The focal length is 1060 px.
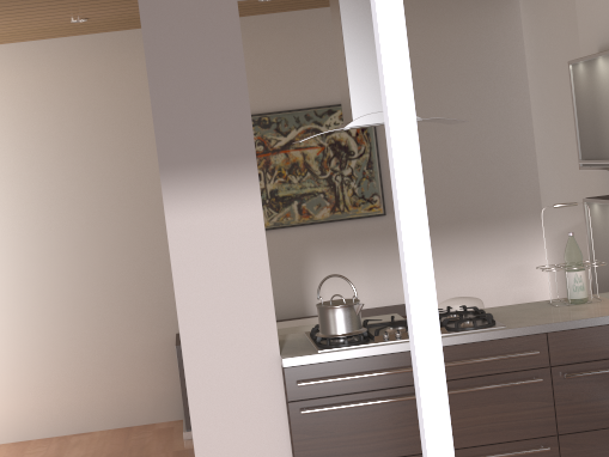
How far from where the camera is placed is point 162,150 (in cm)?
430

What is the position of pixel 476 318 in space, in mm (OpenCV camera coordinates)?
(749, 394, 4686)

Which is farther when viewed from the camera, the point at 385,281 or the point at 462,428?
the point at 385,281

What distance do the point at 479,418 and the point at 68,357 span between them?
3.63m

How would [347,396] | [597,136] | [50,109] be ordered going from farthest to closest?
[50,109]
[597,136]
[347,396]

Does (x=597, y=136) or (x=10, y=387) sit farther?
(x=10, y=387)

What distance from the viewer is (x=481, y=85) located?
7.43 metres

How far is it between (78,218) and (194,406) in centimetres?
310

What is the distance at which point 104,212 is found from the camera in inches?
283

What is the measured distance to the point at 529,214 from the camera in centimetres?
752

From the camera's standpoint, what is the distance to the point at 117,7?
6.13 meters

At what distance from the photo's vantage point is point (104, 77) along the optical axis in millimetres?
7131

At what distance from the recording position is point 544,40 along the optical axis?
7.03 metres

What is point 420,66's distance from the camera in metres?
7.37

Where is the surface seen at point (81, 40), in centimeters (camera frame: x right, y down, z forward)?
(-151, -128, 710)

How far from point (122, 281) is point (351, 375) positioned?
3215mm

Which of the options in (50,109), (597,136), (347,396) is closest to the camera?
(347,396)

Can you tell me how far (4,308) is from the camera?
7142 millimetres

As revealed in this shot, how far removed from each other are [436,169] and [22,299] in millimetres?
2987

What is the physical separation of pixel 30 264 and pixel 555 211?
358cm

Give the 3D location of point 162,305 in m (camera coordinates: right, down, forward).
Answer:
(-0.98, 0.53, 7.26)

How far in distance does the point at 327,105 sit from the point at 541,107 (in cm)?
145
